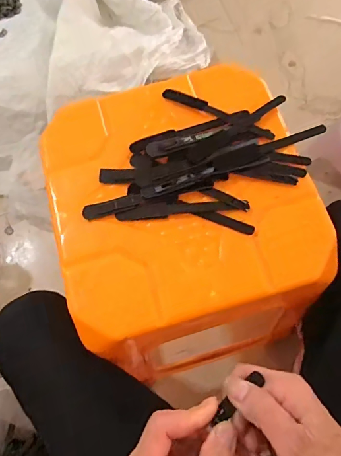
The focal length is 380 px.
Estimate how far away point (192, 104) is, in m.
0.446
